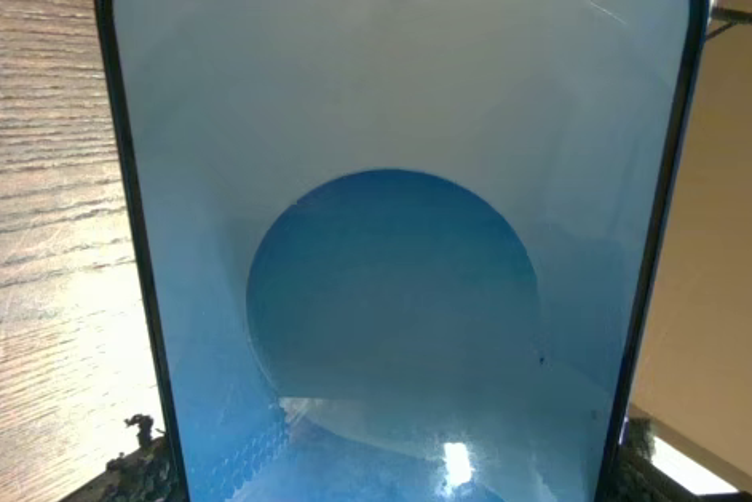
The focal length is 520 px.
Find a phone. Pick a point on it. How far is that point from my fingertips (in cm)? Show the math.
Where the fingertips would meet: at (396, 472), depth ≈ 9.5 cm
Phone: at (401, 157), depth ≈ 7.5 cm
Ahead = object depth − fingertip depth = 7.5 − 9.5 = -2.0 cm
Right of the fingertips ≈ 0.1 cm
Down from the fingertips ≈ -5.3 cm
Total distance = √(ahead² + right² + down²) = √((-2.0)² + 0.1² + (-5.3)²) = 5.7 cm
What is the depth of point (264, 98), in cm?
7.2
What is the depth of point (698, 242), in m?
0.770
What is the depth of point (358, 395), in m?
0.086
